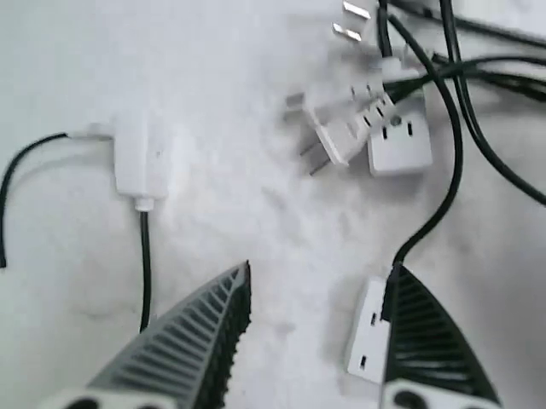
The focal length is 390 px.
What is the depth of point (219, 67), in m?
0.204
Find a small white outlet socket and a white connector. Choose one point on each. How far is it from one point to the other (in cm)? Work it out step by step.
Small white outlet socket: at (368, 329), depth ≈ 19.6 cm
White connector: at (136, 158), depth ≈ 19.8 cm
Gap in the image plane ≈ 14.6 cm
Depth gap = 19.8 − 19.6 = 0.2 cm
Distance = √(gap in the image plane² + depth gap²) = √(14.6² + 0.2²) = 14.6 cm
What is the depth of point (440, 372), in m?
0.087
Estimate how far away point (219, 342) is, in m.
0.099
